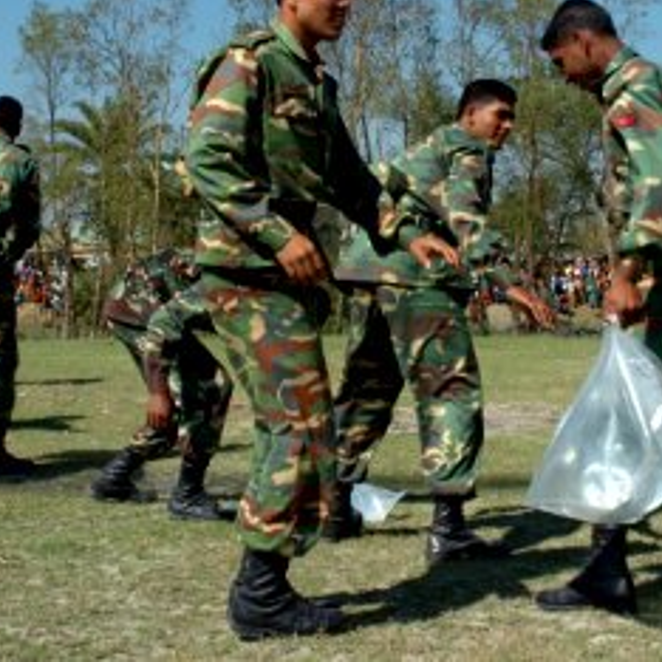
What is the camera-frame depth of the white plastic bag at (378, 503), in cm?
594.1
